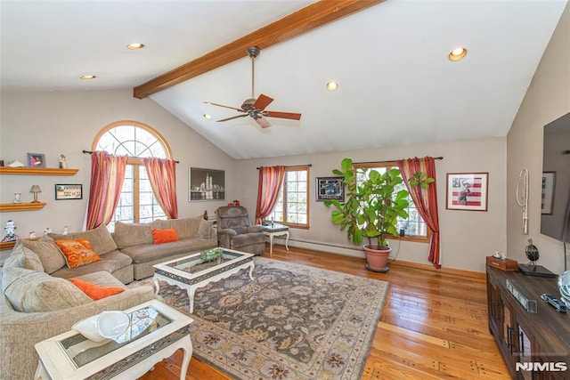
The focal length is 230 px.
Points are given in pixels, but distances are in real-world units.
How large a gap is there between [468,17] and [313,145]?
3398 mm

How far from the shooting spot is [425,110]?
3.70 m

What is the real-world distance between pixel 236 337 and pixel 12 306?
1.80 metres

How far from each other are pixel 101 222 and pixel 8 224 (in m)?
1.11

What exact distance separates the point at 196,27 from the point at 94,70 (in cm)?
176

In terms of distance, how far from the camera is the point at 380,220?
4.32 meters

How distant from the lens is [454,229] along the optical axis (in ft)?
13.8

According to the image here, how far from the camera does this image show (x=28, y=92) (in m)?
3.55

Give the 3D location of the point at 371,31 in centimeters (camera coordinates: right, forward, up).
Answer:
(99, 262, 181)

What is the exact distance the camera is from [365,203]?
191 inches

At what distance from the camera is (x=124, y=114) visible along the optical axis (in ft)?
15.2

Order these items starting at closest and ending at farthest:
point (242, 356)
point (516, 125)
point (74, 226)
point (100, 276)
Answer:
point (242, 356) → point (100, 276) → point (516, 125) → point (74, 226)

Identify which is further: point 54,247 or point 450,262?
point 450,262

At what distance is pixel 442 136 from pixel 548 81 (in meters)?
1.73

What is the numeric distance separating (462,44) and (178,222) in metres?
5.48

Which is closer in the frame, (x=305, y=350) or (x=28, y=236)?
(x=305, y=350)

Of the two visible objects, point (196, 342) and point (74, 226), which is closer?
point (196, 342)

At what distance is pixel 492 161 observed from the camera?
3.94 metres

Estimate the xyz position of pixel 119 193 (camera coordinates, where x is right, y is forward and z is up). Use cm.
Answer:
(-320, 445, -7)

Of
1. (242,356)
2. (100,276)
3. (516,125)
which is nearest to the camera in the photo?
(242,356)

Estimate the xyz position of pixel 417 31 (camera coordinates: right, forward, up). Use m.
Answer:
(1.45, 2.52, 1.74)

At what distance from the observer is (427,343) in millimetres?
2309

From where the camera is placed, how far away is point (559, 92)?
221 cm
